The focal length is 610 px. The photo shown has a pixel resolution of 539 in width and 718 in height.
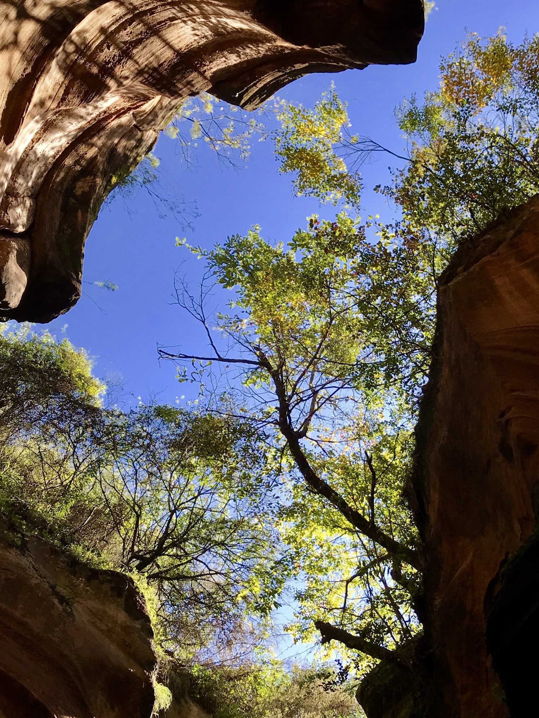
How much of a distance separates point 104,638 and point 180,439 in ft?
19.2

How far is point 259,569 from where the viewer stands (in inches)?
498

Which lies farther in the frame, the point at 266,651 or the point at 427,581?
the point at 266,651

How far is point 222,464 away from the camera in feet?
43.7

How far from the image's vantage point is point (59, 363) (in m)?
15.3

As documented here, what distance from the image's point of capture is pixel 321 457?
13132mm

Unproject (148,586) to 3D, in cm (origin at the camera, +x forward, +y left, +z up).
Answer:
(1096, 215, -410)

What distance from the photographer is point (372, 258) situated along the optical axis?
12813mm

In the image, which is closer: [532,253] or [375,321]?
[532,253]

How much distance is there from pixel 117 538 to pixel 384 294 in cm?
790

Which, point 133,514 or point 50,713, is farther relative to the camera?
point 133,514

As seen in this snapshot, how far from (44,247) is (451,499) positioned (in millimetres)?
6706

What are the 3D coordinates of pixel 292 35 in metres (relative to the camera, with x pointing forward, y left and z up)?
(8.96, -0.36, 4.74)

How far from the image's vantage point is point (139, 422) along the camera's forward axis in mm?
14105

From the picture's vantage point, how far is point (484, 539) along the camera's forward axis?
700 centimetres

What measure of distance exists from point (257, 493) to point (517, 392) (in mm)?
7411

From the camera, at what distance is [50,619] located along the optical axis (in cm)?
808

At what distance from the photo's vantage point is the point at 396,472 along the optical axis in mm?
12671

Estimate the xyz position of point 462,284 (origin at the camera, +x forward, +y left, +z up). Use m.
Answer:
(7.70, -2.50, 0.95)

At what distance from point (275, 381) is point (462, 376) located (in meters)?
5.35

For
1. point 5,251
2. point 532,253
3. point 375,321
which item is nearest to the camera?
point 532,253

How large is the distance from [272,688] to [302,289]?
29.0ft

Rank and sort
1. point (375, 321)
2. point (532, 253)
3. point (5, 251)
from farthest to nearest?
1. point (375, 321)
2. point (5, 251)
3. point (532, 253)
